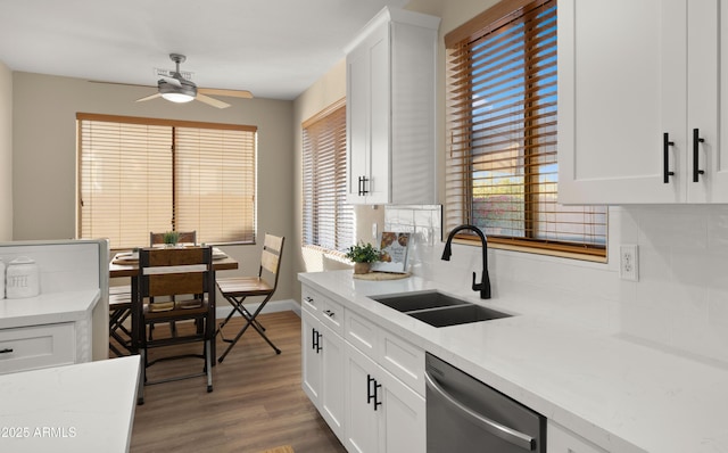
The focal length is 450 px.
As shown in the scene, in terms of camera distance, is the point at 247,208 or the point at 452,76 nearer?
the point at 452,76

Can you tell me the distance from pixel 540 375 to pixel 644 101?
75 cm

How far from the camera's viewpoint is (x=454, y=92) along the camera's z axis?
2.43 meters

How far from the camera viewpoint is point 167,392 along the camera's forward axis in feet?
10.1

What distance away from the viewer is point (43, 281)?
7.19ft

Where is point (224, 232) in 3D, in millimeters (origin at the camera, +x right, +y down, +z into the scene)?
(-1604, 72, 5125)

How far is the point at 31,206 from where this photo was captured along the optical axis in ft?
13.9

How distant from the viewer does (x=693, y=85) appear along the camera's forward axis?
1035 mm

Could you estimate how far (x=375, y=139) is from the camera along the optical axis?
2578mm

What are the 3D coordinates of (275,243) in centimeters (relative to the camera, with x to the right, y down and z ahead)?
(-81, 15, 410)

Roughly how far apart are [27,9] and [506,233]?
3287mm

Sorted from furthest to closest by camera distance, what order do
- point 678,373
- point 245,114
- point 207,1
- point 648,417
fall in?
point 245,114 > point 207,1 > point 678,373 > point 648,417

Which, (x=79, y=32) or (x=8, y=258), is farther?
(x=79, y=32)

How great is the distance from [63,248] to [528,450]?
2263mm

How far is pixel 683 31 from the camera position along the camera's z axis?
1.06 m

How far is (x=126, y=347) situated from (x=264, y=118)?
2.91 m

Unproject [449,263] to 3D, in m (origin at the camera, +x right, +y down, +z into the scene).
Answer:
(0.46, 0.20, 2.40)

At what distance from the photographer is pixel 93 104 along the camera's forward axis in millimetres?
4477

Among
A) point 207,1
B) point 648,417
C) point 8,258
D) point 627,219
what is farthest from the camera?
point 207,1

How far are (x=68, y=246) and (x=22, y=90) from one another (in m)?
2.97

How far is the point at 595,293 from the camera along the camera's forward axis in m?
1.60

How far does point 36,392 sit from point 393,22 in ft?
7.27

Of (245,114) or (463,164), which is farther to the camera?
(245,114)
